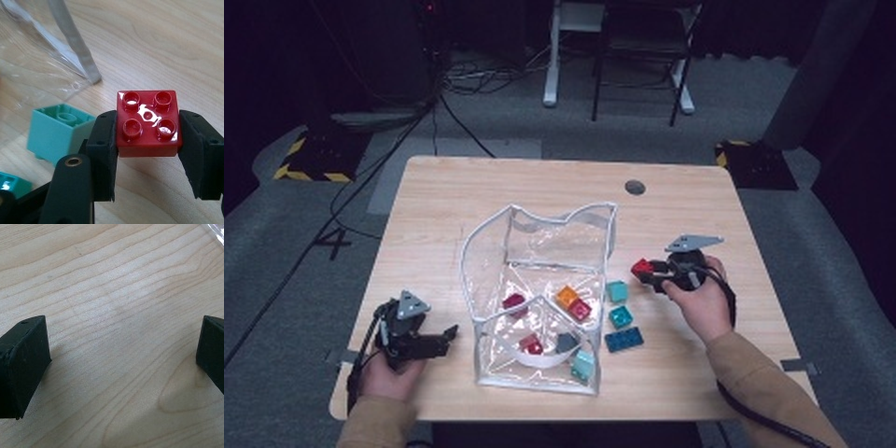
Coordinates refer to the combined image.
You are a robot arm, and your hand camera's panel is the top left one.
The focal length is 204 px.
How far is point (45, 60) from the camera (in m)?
0.189
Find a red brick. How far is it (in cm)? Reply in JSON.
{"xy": [148, 122], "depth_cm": 9.6}
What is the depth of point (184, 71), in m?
0.176
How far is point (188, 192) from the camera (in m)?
0.129
